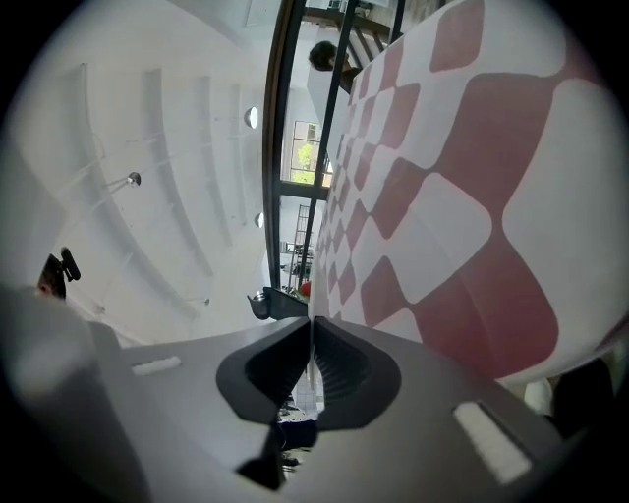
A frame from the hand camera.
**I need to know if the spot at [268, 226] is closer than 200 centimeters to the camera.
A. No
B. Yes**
B. Yes

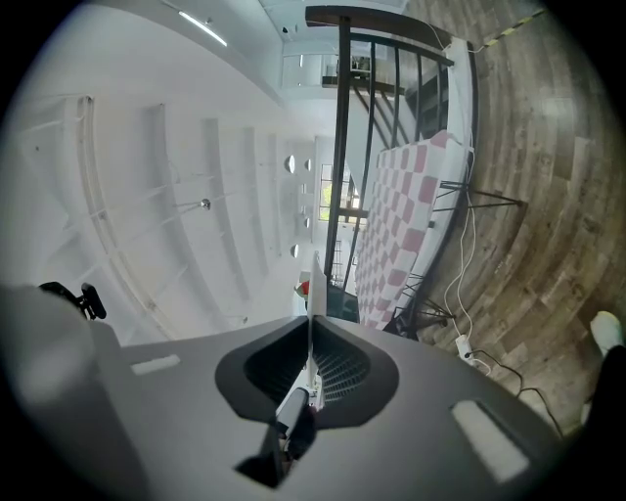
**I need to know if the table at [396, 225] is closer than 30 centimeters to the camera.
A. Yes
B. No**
B. No

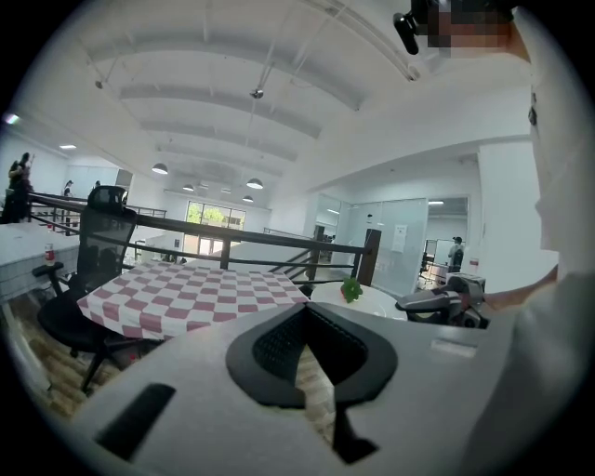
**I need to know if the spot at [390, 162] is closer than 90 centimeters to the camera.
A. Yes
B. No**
B. No

